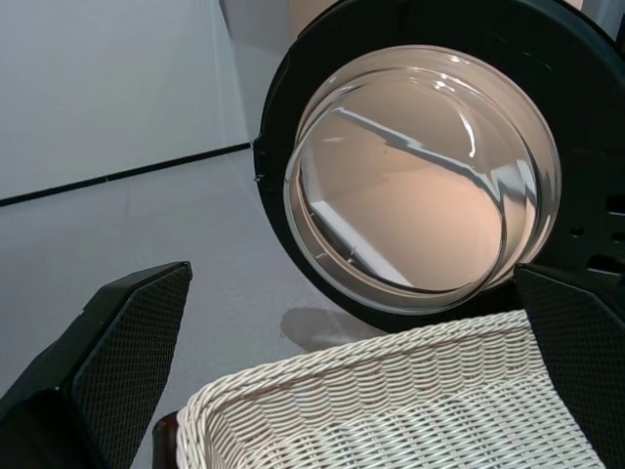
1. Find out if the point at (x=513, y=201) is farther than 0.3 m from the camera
yep
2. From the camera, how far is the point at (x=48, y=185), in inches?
67.6 in
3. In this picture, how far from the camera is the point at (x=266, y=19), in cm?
113.3 cm
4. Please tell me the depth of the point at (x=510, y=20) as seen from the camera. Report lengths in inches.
12.2 in
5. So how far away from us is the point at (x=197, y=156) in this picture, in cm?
188.9 cm
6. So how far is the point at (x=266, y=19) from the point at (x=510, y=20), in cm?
100.0 cm
